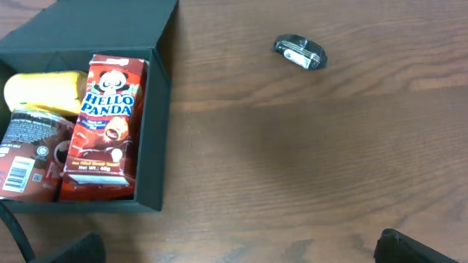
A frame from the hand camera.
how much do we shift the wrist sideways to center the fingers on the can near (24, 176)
left 22.7 centimetres
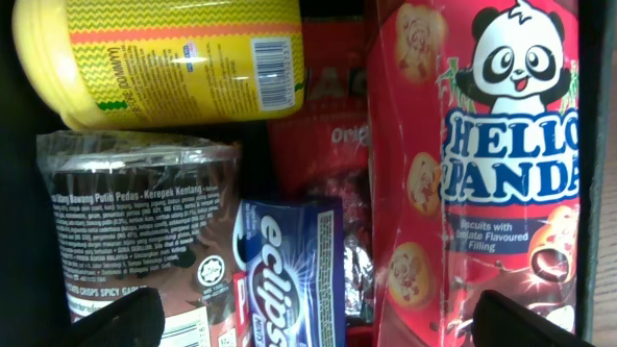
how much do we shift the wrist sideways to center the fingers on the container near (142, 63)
left 5.5 centimetres
